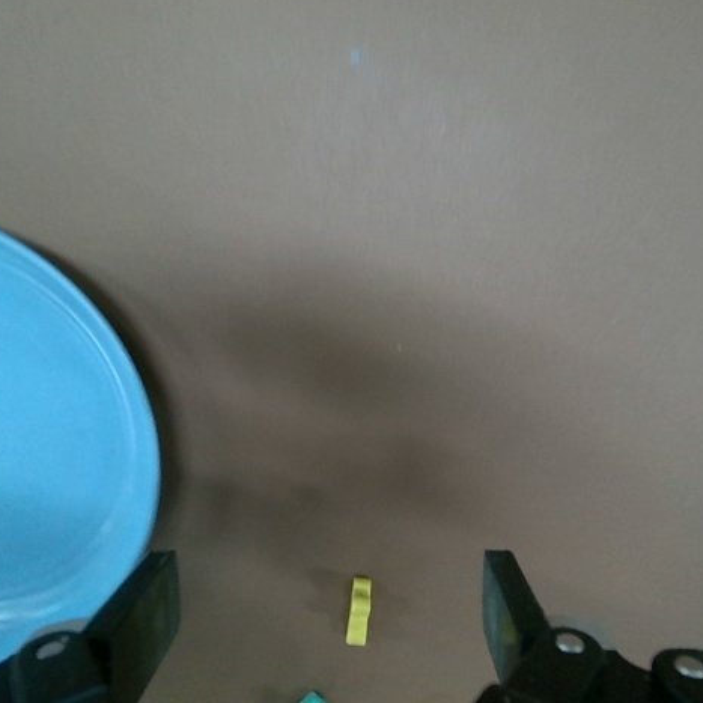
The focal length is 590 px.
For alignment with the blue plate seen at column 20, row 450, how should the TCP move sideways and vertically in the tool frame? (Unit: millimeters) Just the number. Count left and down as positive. [143, -9]
